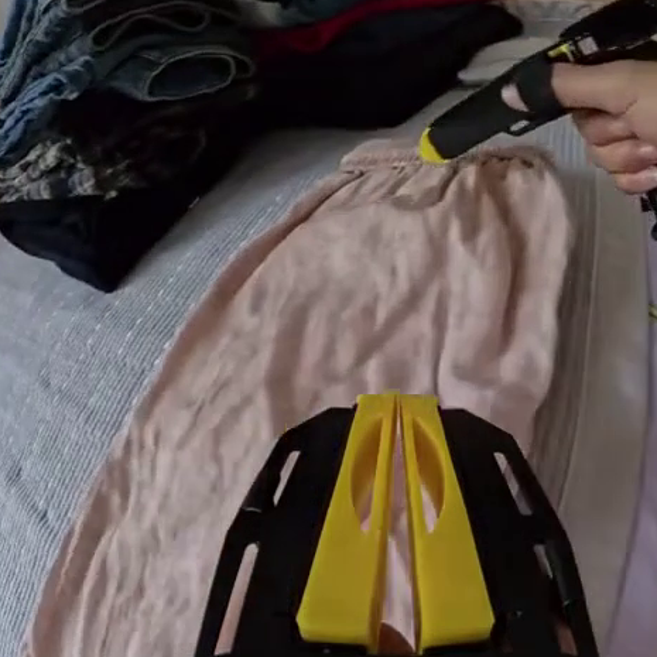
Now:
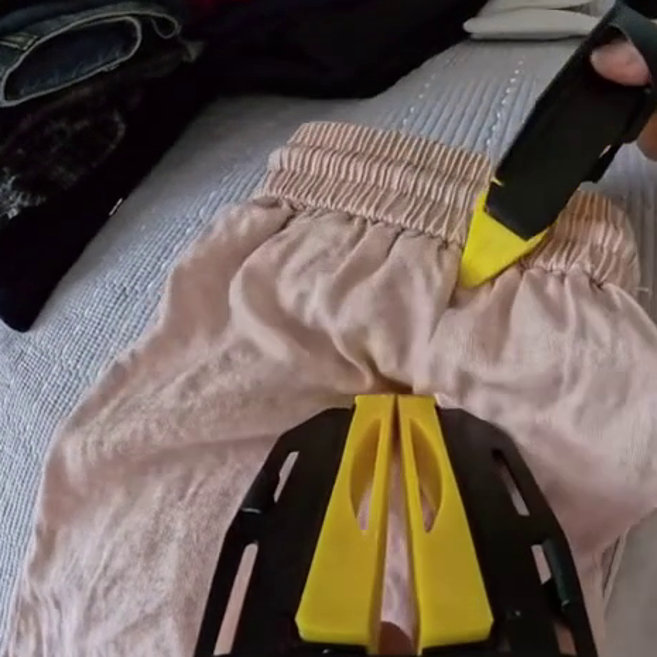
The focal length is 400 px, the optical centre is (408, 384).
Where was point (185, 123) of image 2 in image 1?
[245, 146]
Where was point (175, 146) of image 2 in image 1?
[240, 162]
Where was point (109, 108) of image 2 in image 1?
[196, 125]
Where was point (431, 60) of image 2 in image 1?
[435, 101]
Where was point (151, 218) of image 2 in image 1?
[234, 207]
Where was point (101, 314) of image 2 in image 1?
[202, 267]
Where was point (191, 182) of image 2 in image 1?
[264, 184]
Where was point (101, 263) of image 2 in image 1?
[192, 238]
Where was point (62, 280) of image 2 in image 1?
[152, 253]
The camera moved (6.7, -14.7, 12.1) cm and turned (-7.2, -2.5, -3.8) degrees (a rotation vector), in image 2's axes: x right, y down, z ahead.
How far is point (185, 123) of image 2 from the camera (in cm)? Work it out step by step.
In image 1: (245, 146)
Lens distortion: too large to triangulate
Depth: about 40.4 cm
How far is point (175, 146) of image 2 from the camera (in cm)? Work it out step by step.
In image 1: (240, 162)
Lens distortion: too large to triangulate
Depth: about 39.5 cm
